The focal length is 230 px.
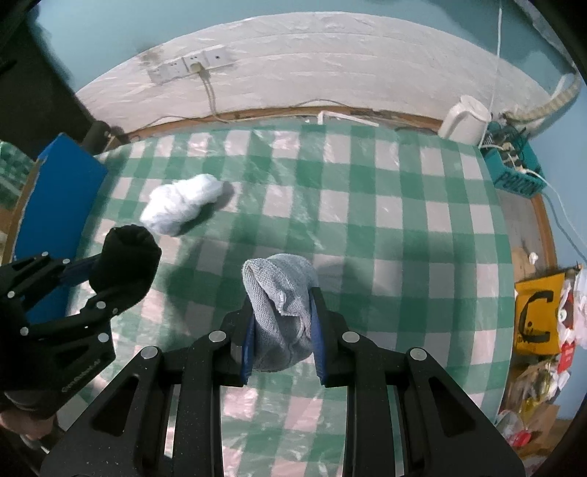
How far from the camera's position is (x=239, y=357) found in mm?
68

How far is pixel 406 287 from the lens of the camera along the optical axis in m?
0.19

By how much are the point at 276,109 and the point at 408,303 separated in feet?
2.66

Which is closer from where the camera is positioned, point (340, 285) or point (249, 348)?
point (249, 348)

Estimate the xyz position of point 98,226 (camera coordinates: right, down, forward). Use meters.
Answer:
(-0.268, -0.016, 0.246)

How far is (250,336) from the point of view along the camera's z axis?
79 millimetres

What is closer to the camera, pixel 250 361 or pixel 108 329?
pixel 250 361

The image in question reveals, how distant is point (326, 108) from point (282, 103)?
0.17m

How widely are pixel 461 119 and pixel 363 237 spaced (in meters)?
0.59

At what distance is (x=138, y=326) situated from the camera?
8.08 inches

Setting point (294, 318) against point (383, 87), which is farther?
point (383, 87)

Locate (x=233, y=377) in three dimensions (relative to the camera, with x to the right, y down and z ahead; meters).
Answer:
(-0.016, 0.045, 0.062)

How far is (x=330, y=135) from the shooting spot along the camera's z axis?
0.24 m

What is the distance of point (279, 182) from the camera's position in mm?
243

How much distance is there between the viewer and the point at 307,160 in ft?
0.80

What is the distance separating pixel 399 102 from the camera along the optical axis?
0.64 m

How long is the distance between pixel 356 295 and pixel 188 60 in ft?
2.79

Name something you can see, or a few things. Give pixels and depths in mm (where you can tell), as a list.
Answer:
- teal basket (514, 172)
- white kettle (464, 117)
- rolled grey cloth (280, 300): 95 mm
